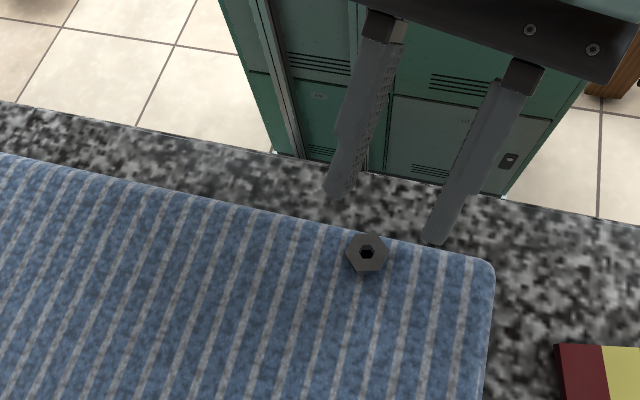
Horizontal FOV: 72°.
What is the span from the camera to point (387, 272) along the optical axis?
0.818ft

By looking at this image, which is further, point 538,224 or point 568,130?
point 568,130

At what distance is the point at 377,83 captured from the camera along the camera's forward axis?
0.190 metres

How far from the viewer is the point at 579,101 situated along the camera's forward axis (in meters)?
1.284

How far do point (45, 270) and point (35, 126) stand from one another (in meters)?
0.136

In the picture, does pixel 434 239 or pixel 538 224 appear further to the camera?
pixel 538 224

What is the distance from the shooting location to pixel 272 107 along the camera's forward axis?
0.899 metres

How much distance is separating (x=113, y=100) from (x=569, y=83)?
1316 millimetres

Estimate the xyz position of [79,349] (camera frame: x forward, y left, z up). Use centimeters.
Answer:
(24.8, 13.5, -8.4)

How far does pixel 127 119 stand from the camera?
140.4 centimetres

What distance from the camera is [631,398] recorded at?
0.229 meters

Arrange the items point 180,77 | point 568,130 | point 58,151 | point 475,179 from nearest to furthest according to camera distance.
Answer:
point 475,179, point 58,151, point 568,130, point 180,77

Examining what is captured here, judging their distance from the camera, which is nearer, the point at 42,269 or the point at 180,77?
the point at 42,269

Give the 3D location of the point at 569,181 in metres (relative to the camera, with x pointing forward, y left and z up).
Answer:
(1.192, -0.672, 0.050)

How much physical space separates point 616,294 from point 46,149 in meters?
0.397

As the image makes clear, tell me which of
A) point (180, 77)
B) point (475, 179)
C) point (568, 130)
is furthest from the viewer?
point (180, 77)

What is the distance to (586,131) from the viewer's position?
124.5 cm

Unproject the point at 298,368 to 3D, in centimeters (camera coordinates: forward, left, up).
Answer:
(23.3, 1.1, -8.9)

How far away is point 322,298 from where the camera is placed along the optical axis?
0.247 metres

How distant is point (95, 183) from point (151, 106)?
1227 millimetres

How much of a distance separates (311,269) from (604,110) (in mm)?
1335

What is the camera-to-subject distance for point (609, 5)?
0.140 metres

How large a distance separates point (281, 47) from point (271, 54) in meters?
0.019
